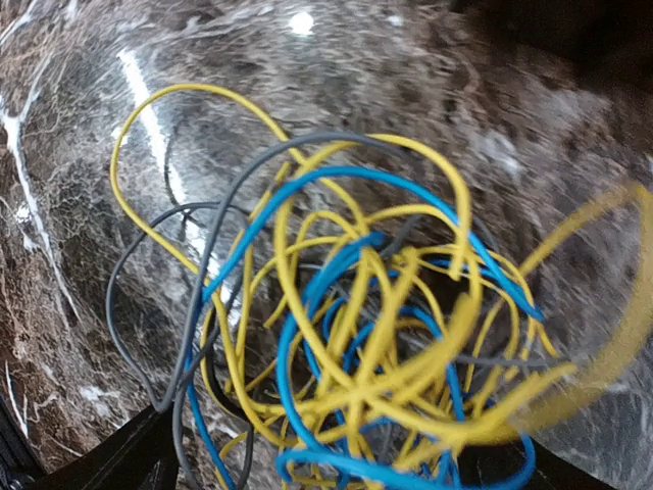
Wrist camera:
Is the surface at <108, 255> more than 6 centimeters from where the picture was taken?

yes

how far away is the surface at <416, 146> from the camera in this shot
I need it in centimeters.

9.6 centimeters

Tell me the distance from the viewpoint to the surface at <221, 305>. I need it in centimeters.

10.2 centimeters

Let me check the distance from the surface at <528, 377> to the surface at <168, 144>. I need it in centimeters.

15.4 centimeters

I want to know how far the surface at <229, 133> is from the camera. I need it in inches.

4.3 inches

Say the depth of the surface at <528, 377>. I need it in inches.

4.2 inches

